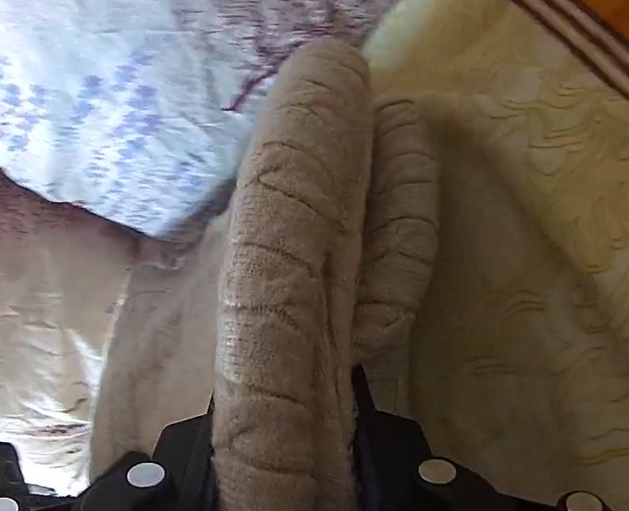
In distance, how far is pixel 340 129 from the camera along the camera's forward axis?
110 millimetres

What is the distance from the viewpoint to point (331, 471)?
8.6cm

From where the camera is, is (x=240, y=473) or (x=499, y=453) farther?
(x=499, y=453)

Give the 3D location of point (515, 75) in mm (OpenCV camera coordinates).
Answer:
(68, -60, 146)

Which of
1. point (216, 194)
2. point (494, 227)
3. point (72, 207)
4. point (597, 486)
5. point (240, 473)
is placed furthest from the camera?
point (72, 207)

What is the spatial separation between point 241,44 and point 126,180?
114 mm

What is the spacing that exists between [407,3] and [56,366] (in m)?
0.359

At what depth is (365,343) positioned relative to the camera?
0.114 m

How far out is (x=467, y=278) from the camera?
153 mm

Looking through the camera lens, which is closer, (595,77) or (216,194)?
(595,77)

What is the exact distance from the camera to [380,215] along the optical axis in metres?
0.127

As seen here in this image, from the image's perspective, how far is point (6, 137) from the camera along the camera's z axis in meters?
0.212

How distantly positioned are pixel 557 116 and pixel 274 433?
0.386ft

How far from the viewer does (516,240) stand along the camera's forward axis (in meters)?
0.143

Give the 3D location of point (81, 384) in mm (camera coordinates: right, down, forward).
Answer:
(-207, 116, 388)

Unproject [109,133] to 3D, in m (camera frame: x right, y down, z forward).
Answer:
(-0.100, -0.060, 0.219)

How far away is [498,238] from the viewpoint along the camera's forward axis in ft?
0.485

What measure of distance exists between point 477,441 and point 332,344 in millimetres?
71

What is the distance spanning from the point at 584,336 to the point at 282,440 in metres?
0.088

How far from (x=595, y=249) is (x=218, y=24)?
15.4 centimetres

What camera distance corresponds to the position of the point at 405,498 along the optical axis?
0.075 meters

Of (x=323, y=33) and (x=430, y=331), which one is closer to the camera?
(x=430, y=331)

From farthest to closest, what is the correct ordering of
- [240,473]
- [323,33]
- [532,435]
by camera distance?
[323,33] > [532,435] > [240,473]
